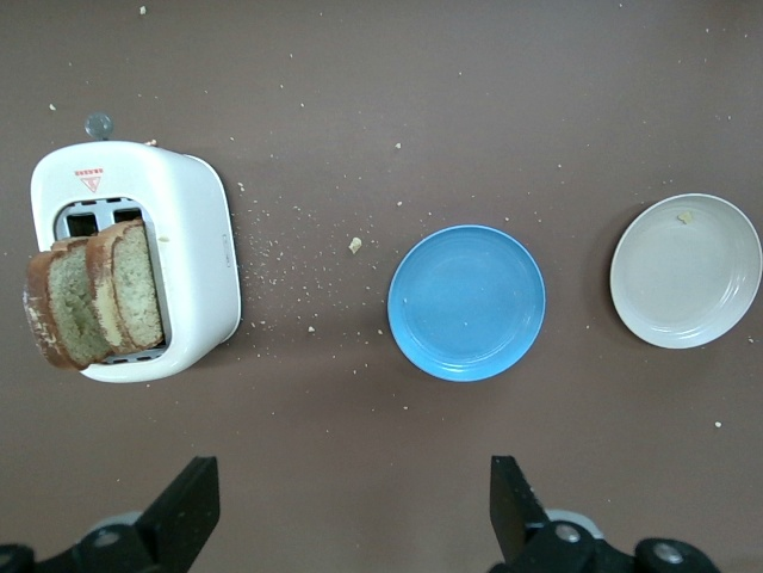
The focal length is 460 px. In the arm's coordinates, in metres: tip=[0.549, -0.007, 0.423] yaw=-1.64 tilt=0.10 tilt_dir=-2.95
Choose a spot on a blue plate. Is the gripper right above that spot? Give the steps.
Blue plate: at (465, 302)
Going straight down, the gripper lands at: (368, 277)
Offset right in the picture ≈ 0.124 m
Offset up in the picture ≈ -0.034 m
Picture right, in the arm's axes = (cos(yaw), sin(yaw)) = (cos(-1.64), sin(-1.64)) = (-0.069, -0.998)
Picture up, in the arm's axes = (-sin(yaw), cos(yaw)) = (0.998, -0.069)
Move = offset right · picture right + offset up · picture up = 0.124 · (-0.069, -0.998) + (-0.034) · (0.998, -0.069) = (-0.042, -0.121) m
Target = tip + move = (0.549, -0.007) + (-0.042, -0.121) = (0.507, -0.128) m
Length of the move = √((-0.042)² + (-0.121)²) = 0.128 m
Lined up (within 0.02 m)? 0.128 ≥ 0.02, so no
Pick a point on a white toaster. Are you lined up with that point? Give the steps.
White toaster: at (196, 263)
Going straight down, the gripper lands at: (368, 277)
Offset right in the picture ≈ -0.161 m
Offset up in the picture ≈ 0.040 m
Picture right, in the arm's axes = (cos(yaw), sin(yaw)) = (cos(-1.64), sin(-1.64)) = (-0.069, -0.998)
Picture up, in the arm's axes = (-sin(yaw), cos(yaw)) = (0.998, -0.069)
Move = offset right · picture right + offset up · picture up = -0.161 · (-0.069, -0.998) + 0.040 · (0.998, -0.069) = (0.051, 0.158) m
Target = tip + move = (0.549, -0.007) + (0.051, 0.158) = (0.600, 0.151) m
Length of the move = √(0.051² + 0.158²) = 0.166 m
Lined up (within 0.02 m)? 0.166 ≥ 0.02, so no
